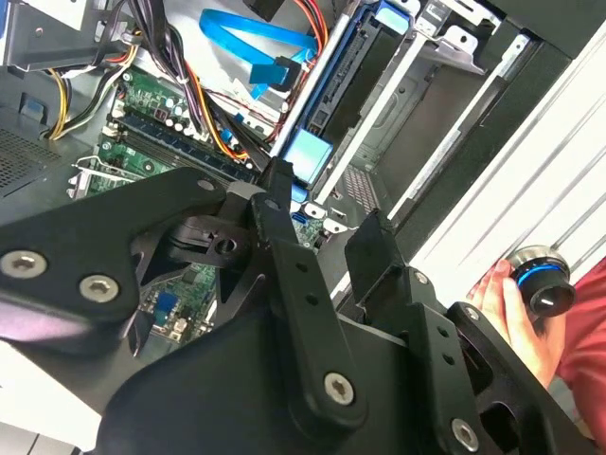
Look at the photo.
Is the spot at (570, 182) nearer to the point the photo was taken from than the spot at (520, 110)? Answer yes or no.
no
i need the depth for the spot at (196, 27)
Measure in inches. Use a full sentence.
The distance between the lens and the spot at (196, 27) is 13.0 inches.
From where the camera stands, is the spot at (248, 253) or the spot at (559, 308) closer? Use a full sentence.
Of the two, the spot at (248, 253) and the spot at (559, 308), the one nearest the camera is the spot at (248, 253).
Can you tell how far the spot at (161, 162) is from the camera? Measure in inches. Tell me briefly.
The scene depth at the spot at (161, 162) is 14.4 inches.
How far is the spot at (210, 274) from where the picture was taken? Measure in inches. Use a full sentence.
The distance from the camera to the spot at (210, 274) is 17.1 inches.
